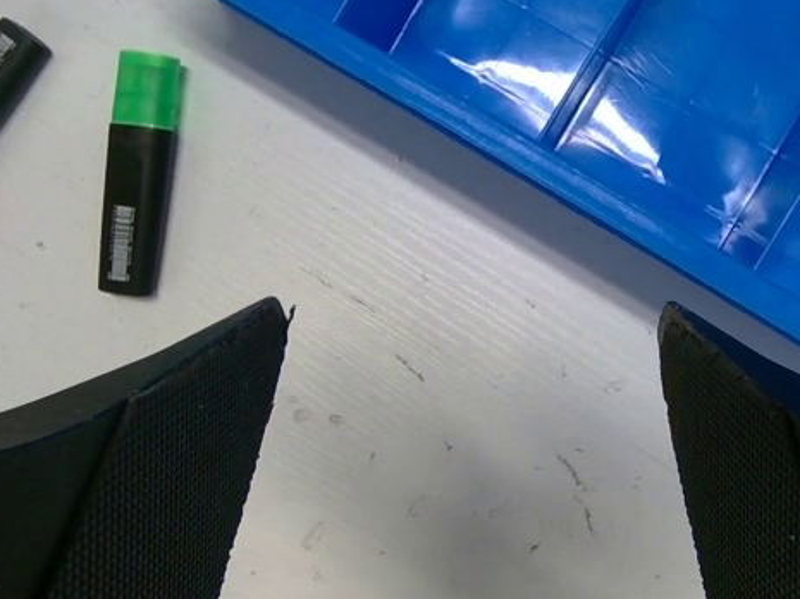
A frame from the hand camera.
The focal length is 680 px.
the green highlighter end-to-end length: 105 millimeters
